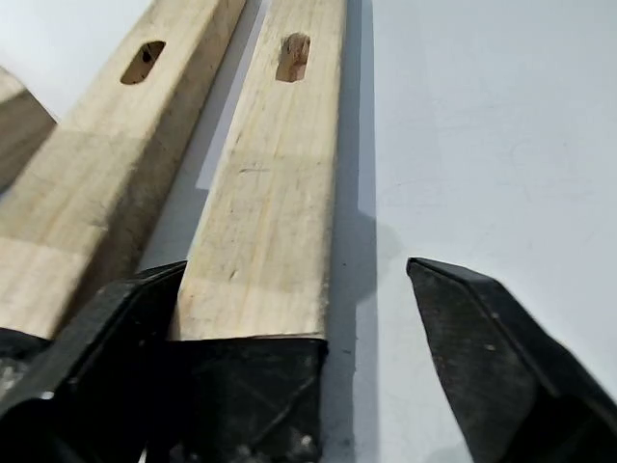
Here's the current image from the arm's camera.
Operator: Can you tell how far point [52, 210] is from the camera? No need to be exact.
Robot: That's 8 centimeters.
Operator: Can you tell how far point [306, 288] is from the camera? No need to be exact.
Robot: That's 7 centimeters.
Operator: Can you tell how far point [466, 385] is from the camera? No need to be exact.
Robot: That's 7 centimeters.
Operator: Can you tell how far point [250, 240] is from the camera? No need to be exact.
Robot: That's 8 centimeters.
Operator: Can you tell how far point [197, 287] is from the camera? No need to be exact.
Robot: That's 7 centimeters.
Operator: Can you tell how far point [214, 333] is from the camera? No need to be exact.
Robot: That's 7 centimeters.
